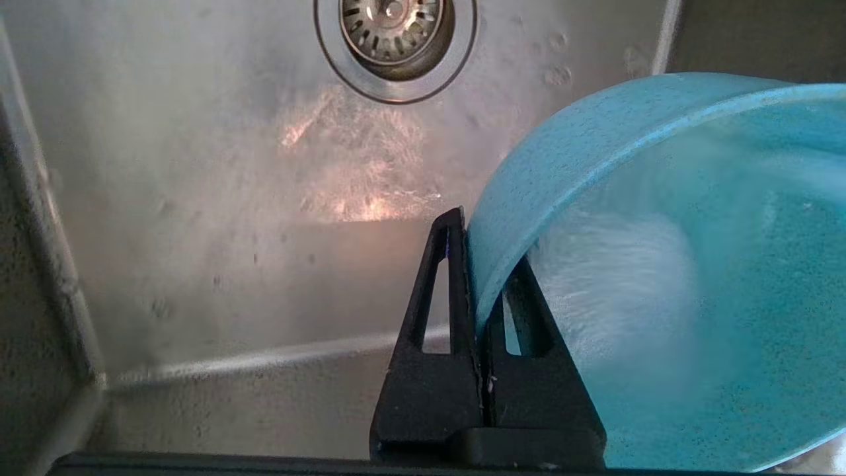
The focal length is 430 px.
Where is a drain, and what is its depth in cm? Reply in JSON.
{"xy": [394, 41], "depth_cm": 29.9}
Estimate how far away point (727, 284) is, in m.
0.143
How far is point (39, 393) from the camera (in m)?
0.258
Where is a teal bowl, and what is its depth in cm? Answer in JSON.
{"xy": [665, 199], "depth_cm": 14.1}
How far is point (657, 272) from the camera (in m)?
0.150
